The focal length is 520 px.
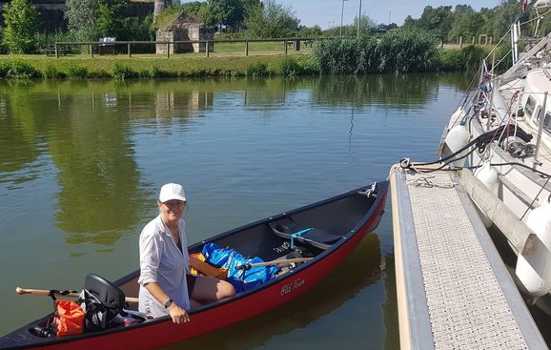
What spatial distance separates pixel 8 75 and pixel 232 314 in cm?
3361

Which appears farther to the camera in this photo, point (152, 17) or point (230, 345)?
point (152, 17)

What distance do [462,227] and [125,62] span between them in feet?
106

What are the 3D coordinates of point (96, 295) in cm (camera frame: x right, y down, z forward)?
(-166, 111, 476)

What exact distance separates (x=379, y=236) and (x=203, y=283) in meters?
3.99

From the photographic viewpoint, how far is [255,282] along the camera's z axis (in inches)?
246

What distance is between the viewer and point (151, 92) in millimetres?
27377

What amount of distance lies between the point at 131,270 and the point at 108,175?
5046 millimetres

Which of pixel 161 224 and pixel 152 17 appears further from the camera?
pixel 152 17

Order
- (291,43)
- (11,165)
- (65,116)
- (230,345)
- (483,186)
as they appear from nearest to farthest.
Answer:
(230,345)
(483,186)
(11,165)
(65,116)
(291,43)

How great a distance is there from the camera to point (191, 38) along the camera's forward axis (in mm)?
45283

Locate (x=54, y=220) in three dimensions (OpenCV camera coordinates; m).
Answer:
(-3.89, 0.81, 9.03)

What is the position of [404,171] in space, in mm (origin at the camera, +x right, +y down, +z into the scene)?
(2209, -66, 8870)

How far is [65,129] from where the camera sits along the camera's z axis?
17162 millimetres

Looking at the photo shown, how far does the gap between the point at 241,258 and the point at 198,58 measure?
32.6m

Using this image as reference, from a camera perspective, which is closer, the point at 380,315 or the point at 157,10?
the point at 380,315

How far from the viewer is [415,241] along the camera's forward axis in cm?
619

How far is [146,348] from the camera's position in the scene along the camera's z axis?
16.5 ft

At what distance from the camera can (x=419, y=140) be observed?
1589 cm

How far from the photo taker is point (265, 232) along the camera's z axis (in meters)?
7.48

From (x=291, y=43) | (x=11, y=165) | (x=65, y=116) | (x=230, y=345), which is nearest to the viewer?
(x=230, y=345)

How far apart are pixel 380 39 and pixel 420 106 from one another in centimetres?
1938

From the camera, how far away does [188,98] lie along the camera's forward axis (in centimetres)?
2536
